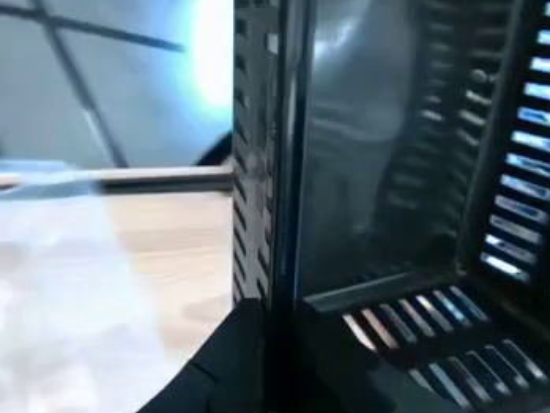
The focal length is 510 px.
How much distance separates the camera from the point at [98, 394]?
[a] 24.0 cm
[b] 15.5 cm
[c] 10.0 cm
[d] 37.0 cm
d
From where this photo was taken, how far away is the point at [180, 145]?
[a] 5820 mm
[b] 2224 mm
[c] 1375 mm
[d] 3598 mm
b
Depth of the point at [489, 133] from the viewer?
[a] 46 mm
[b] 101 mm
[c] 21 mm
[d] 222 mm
d
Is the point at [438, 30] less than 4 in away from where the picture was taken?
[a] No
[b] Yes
a
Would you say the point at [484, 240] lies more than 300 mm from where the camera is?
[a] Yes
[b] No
b
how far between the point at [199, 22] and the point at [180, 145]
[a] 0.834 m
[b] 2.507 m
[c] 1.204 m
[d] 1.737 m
c
